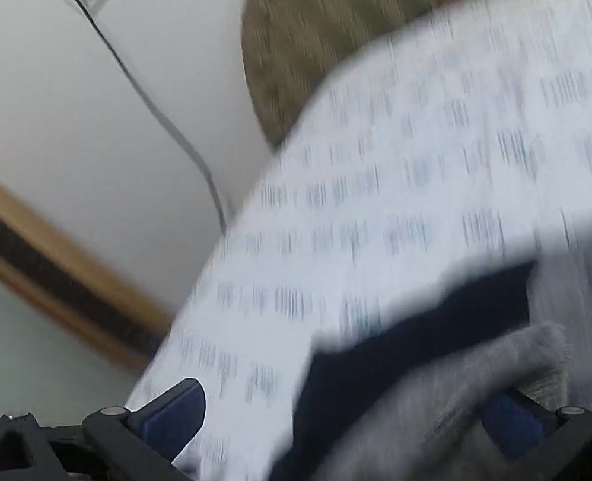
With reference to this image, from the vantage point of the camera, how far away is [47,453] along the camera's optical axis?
0.220ft

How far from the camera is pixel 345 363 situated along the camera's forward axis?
25.8 cm

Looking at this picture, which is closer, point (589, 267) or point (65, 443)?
point (65, 443)

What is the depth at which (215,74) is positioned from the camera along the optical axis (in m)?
0.840

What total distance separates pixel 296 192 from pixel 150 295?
624 mm

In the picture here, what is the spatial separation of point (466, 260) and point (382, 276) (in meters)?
0.068

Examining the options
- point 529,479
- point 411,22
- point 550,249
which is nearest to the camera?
point 529,479

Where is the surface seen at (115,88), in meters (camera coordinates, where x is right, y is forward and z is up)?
(-0.378, 0.833, 0.317)

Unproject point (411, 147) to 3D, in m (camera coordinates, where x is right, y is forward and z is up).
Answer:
(0.104, 0.391, 0.086)

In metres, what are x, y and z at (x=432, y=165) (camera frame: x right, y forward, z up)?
(0.110, 0.348, 0.062)

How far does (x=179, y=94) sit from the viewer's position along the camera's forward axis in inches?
33.43

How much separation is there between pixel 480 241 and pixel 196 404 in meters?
0.204

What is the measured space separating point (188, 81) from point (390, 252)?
0.682 m

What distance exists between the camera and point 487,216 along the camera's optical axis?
26.5 centimetres

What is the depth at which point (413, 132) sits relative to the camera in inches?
16.06

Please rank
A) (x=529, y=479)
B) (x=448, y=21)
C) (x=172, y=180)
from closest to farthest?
(x=529, y=479) → (x=448, y=21) → (x=172, y=180)

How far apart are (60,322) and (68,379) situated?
1.216 ft

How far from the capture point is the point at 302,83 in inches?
32.62

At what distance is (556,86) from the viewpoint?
0.943 ft

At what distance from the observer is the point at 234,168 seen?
3.060 feet

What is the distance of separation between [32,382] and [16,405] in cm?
8.1

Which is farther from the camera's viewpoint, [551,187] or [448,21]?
[448,21]

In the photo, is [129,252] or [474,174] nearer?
[474,174]
